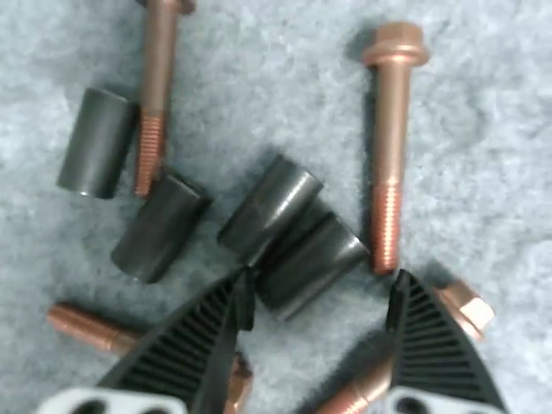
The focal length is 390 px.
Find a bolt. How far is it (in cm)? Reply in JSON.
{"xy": [156, 86], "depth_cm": 12.5}
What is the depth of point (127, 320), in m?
0.13
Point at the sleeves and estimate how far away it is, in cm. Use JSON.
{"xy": [159, 226], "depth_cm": 11.7}
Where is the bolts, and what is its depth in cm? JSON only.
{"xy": [392, 129], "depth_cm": 11.5}
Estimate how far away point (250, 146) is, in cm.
12.7
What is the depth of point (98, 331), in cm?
12.7
